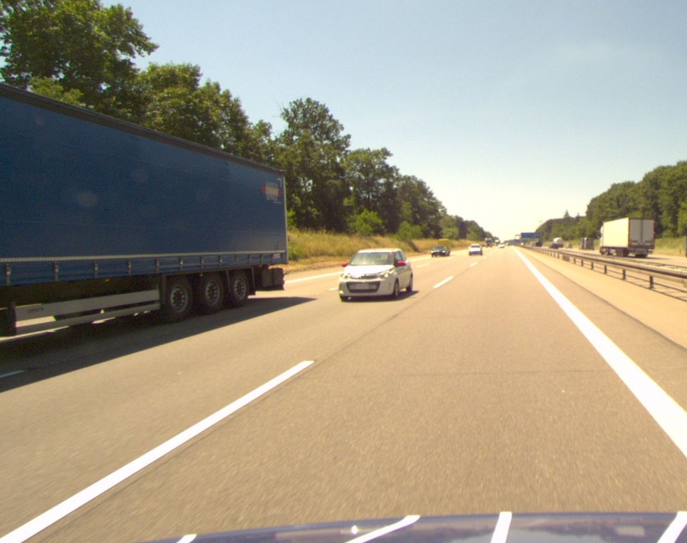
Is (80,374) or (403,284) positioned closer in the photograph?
(80,374)

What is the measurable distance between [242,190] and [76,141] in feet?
17.7

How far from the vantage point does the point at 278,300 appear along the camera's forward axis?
18.2 metres

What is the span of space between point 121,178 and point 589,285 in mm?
13985

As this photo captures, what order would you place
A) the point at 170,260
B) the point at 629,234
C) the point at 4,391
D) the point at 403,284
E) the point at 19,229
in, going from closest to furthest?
the point at 4,391 → the point at 19,229 → the point at 170,260 → the point at 403,284 → the point at 629,234

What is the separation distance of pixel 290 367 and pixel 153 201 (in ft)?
19.2

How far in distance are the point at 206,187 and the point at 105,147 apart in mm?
3186

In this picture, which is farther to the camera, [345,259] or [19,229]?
[345,259]

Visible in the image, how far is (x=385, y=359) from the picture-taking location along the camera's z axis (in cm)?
792

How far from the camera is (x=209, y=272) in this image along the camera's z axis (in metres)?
14.0

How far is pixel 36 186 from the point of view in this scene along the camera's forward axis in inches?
381

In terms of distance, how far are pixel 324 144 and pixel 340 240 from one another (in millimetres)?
16959

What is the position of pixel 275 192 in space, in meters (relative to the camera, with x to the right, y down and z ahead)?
(-1.78, -2.43, 17.49)

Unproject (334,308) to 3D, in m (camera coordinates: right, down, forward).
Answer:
(-0.04, 0.98, 14.95)

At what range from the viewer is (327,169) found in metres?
65.9

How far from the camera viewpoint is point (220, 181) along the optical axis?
573 inches

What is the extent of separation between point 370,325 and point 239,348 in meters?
2.69

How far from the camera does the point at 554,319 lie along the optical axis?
1032 centimetres

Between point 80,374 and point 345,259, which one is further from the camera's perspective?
point 345,259

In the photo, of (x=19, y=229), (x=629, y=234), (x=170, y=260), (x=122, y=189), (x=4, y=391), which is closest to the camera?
(x=4, y=391)

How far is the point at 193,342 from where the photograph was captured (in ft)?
35.7

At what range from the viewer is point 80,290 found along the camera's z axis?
11298 millimetres

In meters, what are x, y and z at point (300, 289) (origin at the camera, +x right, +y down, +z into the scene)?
(-1.33, 0.70, 22.13)
